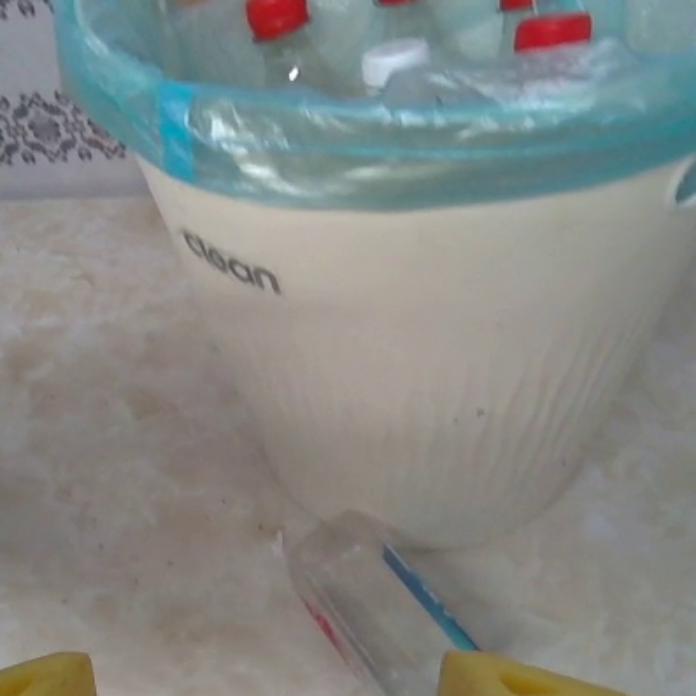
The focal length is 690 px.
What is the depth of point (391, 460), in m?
0.329
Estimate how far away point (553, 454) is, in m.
0.339
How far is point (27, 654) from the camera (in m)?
0.421
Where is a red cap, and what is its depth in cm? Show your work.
Pixel: (551, 30)
Edges: (516, 35), (590, 25)
Size in pixels = √((590 − 516)² + (35 − 25)²) = 75 px
Physical size ≈ 2.9 cm
Distance from the camera = focal length × physical size ÷ size in pixels = 690 × 2.9 ÷ 75 = 26.7 cm
